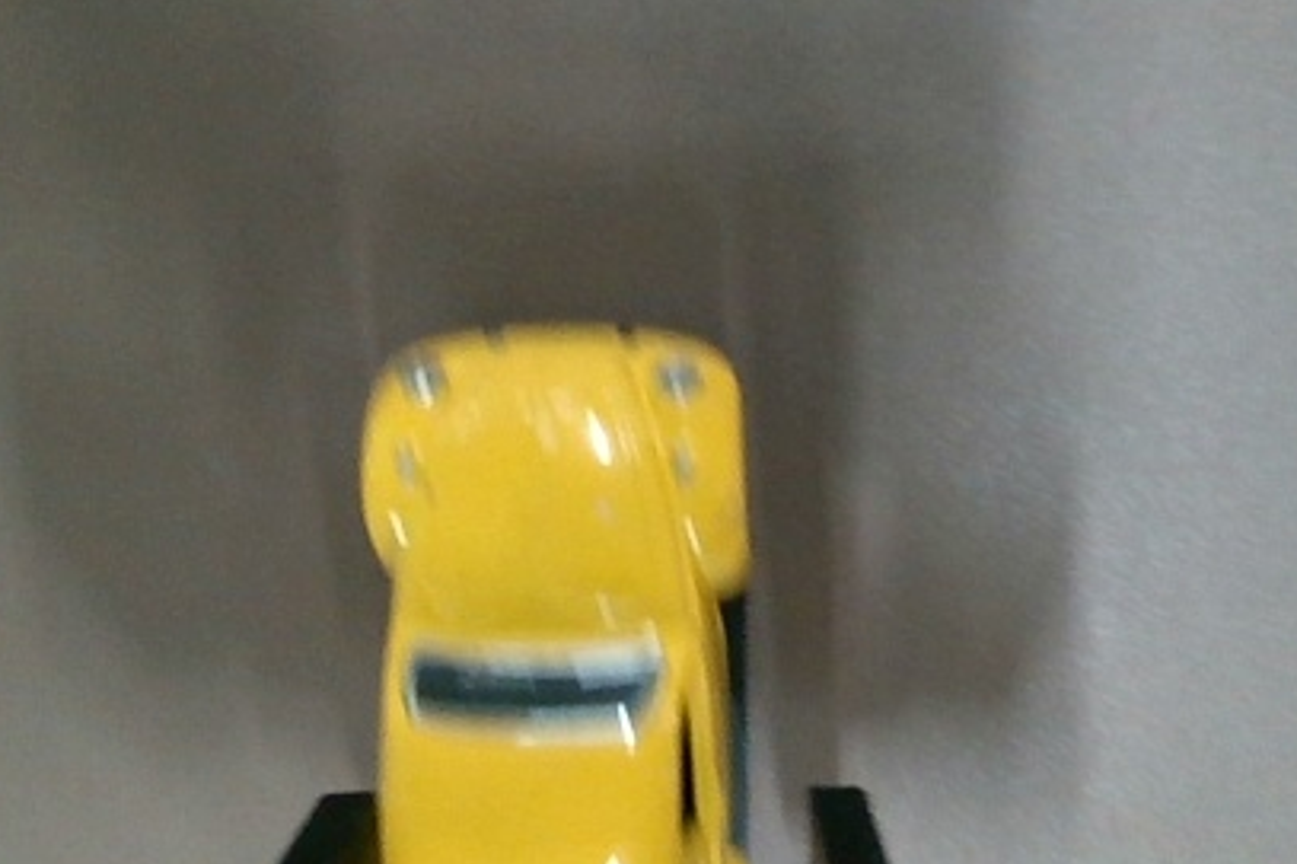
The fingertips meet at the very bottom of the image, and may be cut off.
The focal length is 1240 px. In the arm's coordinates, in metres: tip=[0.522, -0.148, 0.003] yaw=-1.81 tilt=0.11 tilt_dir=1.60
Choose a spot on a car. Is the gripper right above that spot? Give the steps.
Car: at (559, 738)
Spot straight below the gripper: (595, 839)
Offset right in the picture ≈ 0.003 m
Offset up in the picture ≈ 0.029 m
Picture right, in the arm's axes = (cos(yaw), sin(yaw)) = (cos(-1.81), sin(-1.81)) = (-0.237, -0.972)
Picture up, in the arm's axes = (-sin(yaw), cos(yaw)) = (0.972, -0.237)
Move = offset right · picture right + offset up · picture up = 0.003 · (-0.237, -0.972) + 0.029 · (0.972, -0.237) = (0.027, -0.010) m
New position = tip + move = (0.522, -0.148) + (0.027, -0.010) = (0.549, -0.158) m
Length of the move = √(0.027² + (-0.010)²) = 0.029 m
Lined up (within 0.02 m)? 0.029 ≥ 0.02, so no
